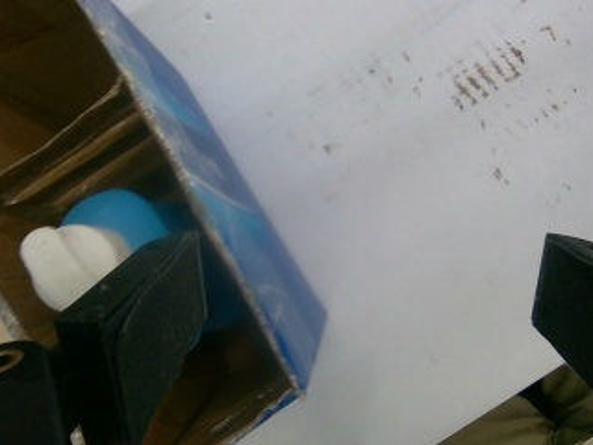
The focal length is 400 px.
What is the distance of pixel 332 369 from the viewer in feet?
1.095

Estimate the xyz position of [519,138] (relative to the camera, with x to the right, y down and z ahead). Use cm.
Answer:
(18.9, -7.1, 32.5)

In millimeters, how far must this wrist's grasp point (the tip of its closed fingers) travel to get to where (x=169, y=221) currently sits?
120

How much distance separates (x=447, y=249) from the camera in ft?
1.076

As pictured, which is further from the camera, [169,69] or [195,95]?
[195,95]

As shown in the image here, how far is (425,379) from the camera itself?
0.327 m

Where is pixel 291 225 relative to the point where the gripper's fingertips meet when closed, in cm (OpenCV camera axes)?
(-2.2, -0.5, 22.7)

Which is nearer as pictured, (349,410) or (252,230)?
(252,230)

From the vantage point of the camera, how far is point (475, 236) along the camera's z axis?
32.6 centimetres

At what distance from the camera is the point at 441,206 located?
0.329 m

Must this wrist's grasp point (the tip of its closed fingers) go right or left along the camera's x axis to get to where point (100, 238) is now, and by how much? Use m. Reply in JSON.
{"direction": "left", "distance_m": 0.091}

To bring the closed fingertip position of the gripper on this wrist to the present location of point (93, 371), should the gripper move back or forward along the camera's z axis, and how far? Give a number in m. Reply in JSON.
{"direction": "back", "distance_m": 0.048}

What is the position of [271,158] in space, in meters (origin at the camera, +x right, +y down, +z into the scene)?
(-0.020, -0.054, 0.343)

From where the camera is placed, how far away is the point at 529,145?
32.4 centimetres

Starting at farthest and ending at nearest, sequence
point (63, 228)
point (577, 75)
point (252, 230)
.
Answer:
point (577, 75)
point (252, 230)
point (63, 228)

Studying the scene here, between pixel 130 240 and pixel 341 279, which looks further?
pixel 341 279

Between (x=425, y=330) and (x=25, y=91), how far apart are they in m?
0.343

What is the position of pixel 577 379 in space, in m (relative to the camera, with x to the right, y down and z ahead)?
(0.338, 0.189, 0.455)

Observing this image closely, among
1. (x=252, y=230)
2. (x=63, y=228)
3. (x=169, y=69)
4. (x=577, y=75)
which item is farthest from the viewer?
(x=577, y=75)

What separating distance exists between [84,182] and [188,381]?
5.60 inches

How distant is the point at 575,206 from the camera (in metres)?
0.319

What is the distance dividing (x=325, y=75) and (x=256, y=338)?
0.747 ft

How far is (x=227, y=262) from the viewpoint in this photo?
17.4 centimetres

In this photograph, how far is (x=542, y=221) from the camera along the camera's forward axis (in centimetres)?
32.2

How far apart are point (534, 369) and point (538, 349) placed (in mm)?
17

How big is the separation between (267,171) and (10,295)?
0.653 feet

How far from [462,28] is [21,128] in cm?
34.2
